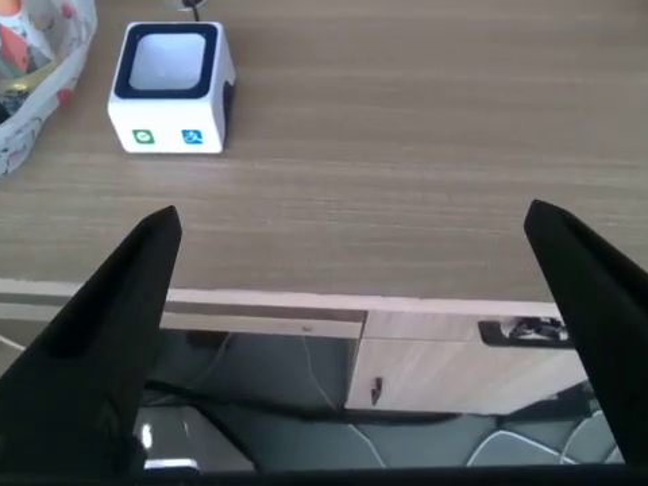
I'd like the distance from the camera to pixel (320, 258). (Unit: centimetres) No need to be exact. Number only. Answer: 38
Which is closest to the camera between pixel (354, 99) and pixel (261, 191)? Answer: pixel (261, 191)
Pixel (300, 22) vs pixel (420, 176): how much deeper into the scene is the first? (Unit: centimetres) No need to be exact. Number only. Answer: 12
